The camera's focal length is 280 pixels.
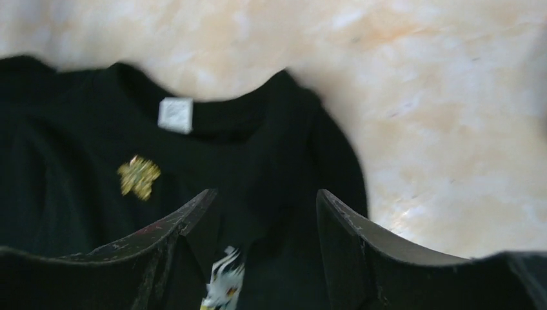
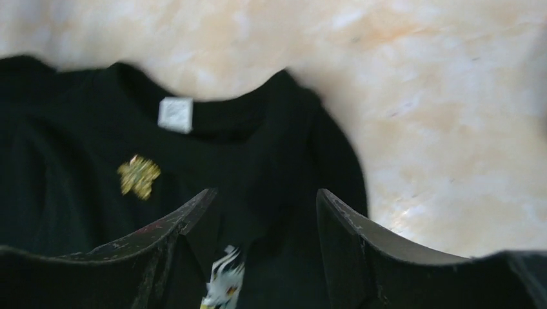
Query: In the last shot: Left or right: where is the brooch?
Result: Left.
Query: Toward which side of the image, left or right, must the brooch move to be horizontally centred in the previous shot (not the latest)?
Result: Right.
